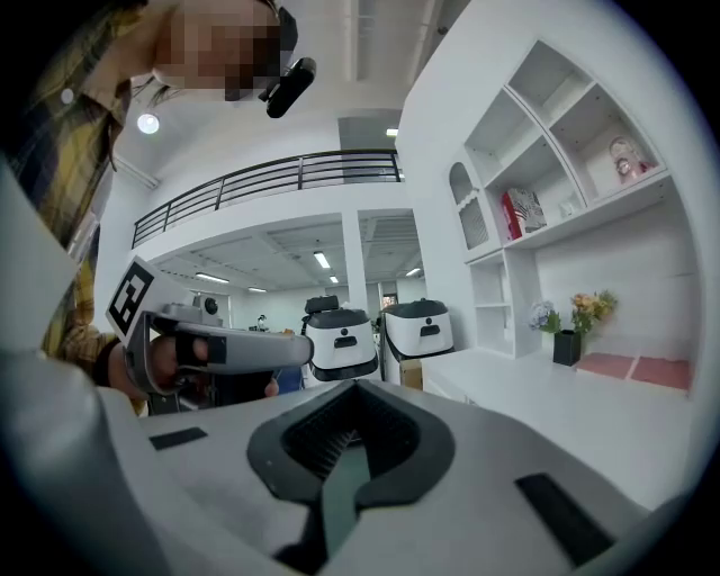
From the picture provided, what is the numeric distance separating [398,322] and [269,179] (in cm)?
293.6

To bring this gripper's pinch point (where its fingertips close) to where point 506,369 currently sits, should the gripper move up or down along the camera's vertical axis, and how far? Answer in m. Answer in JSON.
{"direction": "down", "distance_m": 0.254}

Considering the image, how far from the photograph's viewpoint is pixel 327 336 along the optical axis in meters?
1.16

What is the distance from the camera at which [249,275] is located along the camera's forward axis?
456.6cm

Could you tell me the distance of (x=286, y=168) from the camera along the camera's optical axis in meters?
2.31

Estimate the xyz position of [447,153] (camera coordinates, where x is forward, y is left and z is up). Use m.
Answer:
(1.128, -0.762, 1.202)

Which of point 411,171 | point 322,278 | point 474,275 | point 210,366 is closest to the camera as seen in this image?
point 210,366

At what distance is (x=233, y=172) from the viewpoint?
228.3 cm

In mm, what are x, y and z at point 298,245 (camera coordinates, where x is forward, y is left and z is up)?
(3352, 1260, 967)

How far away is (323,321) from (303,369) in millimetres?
479

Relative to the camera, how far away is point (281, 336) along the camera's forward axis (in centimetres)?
12.0

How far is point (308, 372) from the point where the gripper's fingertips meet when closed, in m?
1.28

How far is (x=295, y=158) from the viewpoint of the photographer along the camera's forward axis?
7.622ft

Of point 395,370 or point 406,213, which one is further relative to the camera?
point 406,213

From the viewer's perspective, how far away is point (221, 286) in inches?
201.40

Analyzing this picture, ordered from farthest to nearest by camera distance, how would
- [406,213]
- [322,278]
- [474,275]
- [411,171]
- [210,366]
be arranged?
[322,278], [406,213], [411,171], [474,275], [210,366]

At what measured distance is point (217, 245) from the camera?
260.4 cm

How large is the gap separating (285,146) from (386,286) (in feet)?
14.01

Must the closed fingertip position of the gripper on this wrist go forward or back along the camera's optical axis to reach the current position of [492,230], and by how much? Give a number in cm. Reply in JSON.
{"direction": "forward", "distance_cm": 54.1}

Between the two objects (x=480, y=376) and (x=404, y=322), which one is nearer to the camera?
(x=480, y=376)

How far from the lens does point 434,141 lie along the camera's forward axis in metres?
1.24

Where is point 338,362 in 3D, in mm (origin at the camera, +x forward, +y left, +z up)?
(1148, 150, -502)

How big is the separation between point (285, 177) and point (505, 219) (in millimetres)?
2943

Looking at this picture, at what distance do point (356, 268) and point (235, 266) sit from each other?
361.1 cm

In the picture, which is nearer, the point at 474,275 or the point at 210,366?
the point at 210,366

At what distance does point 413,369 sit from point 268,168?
3484 mm

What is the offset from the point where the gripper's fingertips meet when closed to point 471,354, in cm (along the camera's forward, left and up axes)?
(65.7, -59.8, -27.6)
